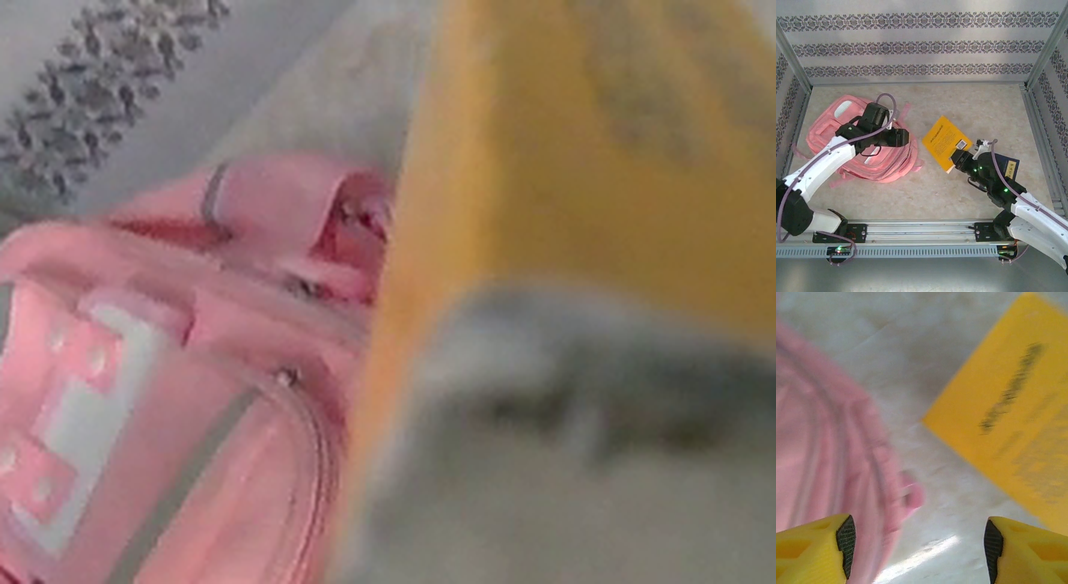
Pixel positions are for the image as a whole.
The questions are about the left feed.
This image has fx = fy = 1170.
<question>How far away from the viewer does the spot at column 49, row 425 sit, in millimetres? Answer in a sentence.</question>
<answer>Seen from the camera, the spot at column 49, row 425 lies at a depth of 504 millimetres.</answer>
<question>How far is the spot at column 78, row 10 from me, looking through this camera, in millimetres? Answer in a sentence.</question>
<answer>The distance from the camera to the spot at column 78, row 10 is 766 millimetres.</answer>
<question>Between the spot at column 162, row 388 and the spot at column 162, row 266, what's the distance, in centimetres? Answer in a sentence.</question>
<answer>The spot at column 162, row 388 and the spot at column 162, row 266 are 8.6 centimetres apart.</answer>
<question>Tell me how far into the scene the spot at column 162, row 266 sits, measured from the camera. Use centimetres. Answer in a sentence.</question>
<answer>In this image, the depth of the spot at column 162, row 266 is roughly 50.3 centimetres.</answer>
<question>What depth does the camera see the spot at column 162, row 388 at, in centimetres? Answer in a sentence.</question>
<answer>The distance from the camera to the spot at column 162, row 388 is 43.1 centimetres.</answer>
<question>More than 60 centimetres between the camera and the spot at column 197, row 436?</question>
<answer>No</answer>
